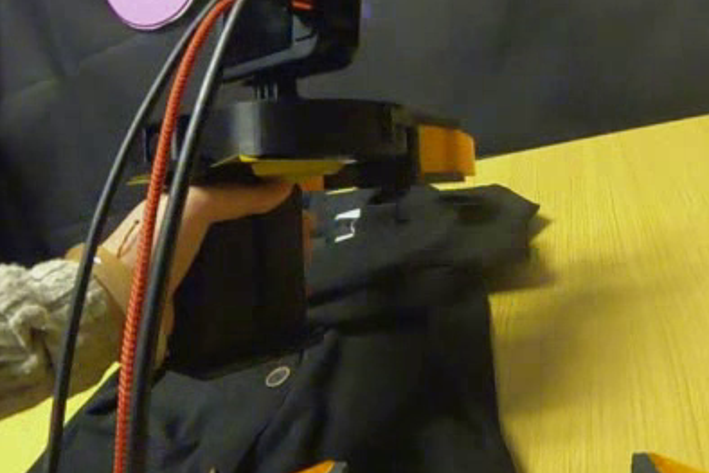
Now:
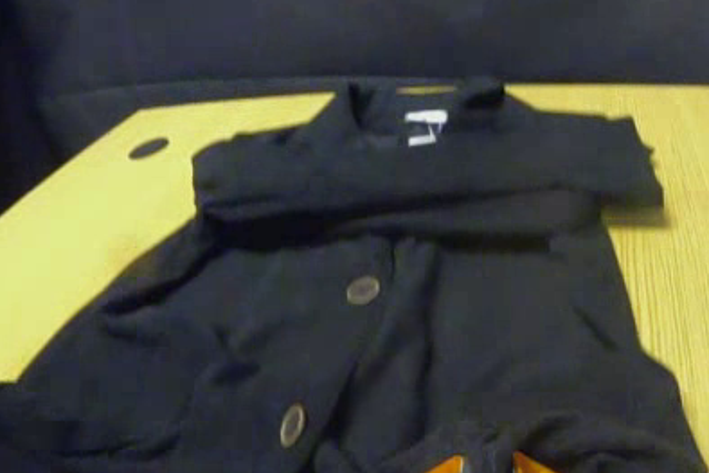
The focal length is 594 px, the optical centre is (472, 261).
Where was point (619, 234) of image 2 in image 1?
[498, 298]
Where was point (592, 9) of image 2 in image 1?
[501, 77]
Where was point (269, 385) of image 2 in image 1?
[200, 459]
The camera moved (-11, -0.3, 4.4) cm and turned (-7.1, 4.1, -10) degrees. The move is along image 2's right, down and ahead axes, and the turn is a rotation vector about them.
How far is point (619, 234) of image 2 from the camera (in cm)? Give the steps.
Same point in image 1: (498, 298)
Lens distortion: small
Corrected for the turn = (498, 298) rotated by (7.1, -4.1, 10) degrees = (455, 225)
Parallax in x = 455 - 619 = -164 px
Pixels from centre = 455 - 472 = -17 px
Depth = (focal length * move right - pixels from centre * move ahead) / parallax = (594 * (-11) - (-17) * 4.4) / (-164) = (-6534 - (-74.8)) / (-164) = -6459.2 / (-164) = 39.4 cm
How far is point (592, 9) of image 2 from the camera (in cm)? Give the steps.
Same point in image 1: (501, 77)
Lens distortion: too large to triangulate
Estimated depth: about 67.5 cm
